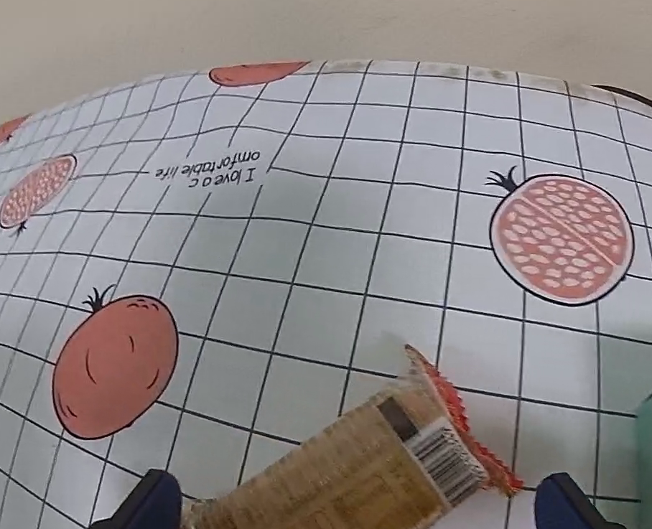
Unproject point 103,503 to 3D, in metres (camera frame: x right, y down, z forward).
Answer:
(-0.087, 0.085, 0.134)

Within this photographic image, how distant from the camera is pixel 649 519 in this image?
90mm

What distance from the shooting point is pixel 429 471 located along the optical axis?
0.099m

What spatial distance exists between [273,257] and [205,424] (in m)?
0.072

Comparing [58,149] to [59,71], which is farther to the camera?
[59,71]

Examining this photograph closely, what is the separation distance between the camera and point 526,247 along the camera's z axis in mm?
162

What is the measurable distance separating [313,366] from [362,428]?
0.044m

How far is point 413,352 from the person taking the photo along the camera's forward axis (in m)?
0.139

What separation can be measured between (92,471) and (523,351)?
0.168 meters

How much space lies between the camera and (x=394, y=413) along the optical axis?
10.9 centimetres

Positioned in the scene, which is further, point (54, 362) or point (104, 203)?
point (104, 203)

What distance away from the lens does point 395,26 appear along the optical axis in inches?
10.89

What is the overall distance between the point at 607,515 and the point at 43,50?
0.540 m

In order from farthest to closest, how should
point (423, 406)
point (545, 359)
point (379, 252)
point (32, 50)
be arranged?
point (32, 50) > point (379, 252) > point (545, 359) > point (423, 406)

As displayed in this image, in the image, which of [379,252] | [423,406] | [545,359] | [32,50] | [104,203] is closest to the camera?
[423,406]

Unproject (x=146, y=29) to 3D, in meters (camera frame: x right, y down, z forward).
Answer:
(-0.152, -0.206, 0.316)

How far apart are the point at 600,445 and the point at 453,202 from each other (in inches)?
4.41

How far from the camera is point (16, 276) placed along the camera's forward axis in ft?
0.713

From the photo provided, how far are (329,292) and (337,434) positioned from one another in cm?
6.5

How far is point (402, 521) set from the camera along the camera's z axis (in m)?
0.094

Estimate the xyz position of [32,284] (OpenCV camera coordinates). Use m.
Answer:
(-0.165, 0.003, 0.209)

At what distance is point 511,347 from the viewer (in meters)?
0.140

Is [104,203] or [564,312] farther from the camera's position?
[104,203]
